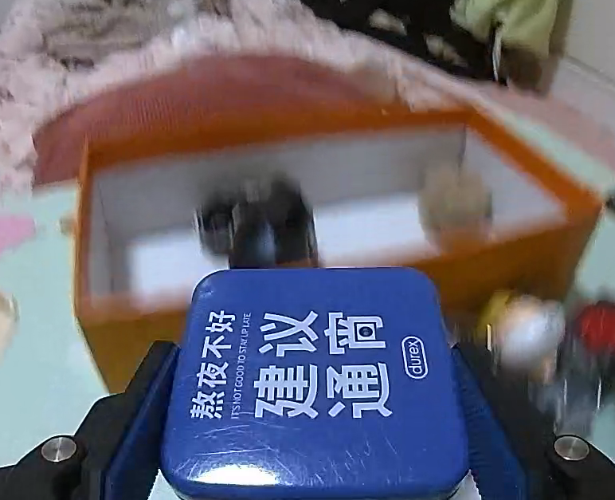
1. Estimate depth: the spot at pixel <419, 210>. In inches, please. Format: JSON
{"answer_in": 12.1}
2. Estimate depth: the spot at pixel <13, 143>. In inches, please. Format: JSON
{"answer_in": 23.5}
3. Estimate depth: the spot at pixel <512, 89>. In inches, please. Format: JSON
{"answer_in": 42.3}
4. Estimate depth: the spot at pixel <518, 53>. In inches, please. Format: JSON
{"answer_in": 44.0}
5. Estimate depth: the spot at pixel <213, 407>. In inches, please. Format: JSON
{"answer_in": 3.9}
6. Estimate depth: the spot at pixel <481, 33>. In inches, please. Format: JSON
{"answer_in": 42.0}
